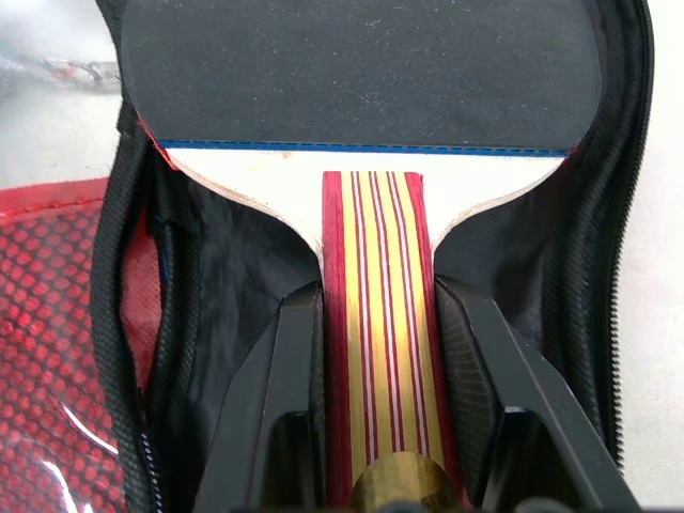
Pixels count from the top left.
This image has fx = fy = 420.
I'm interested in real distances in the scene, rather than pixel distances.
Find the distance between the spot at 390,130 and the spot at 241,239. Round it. ~0.06 metres
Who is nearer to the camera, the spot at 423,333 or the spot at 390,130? The spot at 423,333
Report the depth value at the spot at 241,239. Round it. ~0.13 metres
